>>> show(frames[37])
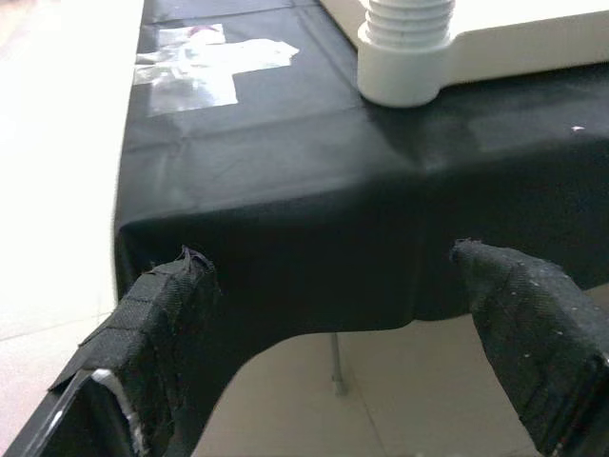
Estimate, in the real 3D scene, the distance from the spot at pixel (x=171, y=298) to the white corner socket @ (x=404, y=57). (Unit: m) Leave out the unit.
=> 0.182
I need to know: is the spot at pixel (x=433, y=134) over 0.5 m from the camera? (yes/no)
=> no
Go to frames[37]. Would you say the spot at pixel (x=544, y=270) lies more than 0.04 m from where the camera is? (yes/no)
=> yes
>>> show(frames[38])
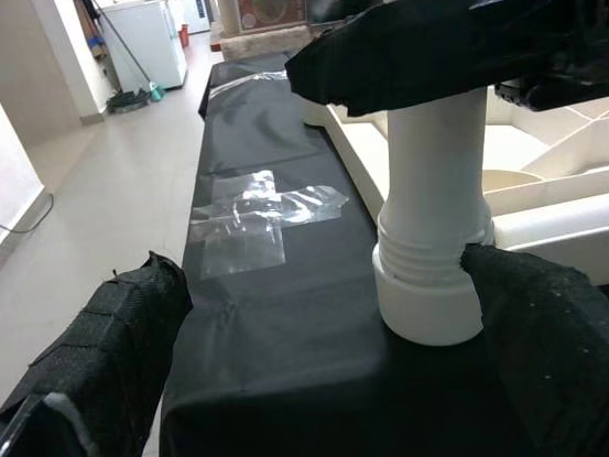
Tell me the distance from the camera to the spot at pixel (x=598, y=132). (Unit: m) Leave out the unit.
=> 0.302
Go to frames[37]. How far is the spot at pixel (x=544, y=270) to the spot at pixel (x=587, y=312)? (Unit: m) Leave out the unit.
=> 0.012
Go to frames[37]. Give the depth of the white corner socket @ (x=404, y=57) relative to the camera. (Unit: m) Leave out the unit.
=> 0.204
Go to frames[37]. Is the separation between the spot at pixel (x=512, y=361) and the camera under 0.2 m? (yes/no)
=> yes
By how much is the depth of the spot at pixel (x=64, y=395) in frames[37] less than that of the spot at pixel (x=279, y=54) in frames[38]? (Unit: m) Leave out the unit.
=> 0.864
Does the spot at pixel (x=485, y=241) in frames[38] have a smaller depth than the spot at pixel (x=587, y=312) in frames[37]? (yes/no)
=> no
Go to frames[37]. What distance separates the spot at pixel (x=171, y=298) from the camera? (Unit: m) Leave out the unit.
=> 0.078
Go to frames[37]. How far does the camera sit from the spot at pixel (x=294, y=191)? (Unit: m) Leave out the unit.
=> 0.188
